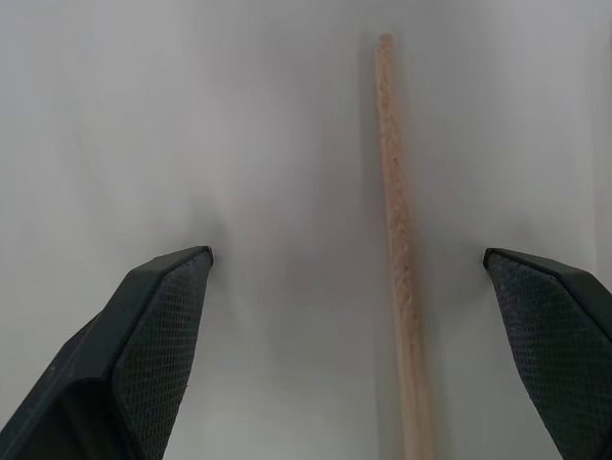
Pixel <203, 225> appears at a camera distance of 0.104 metres.
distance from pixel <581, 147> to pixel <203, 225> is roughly 0.099 metres
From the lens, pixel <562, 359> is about 0.069 metres away.
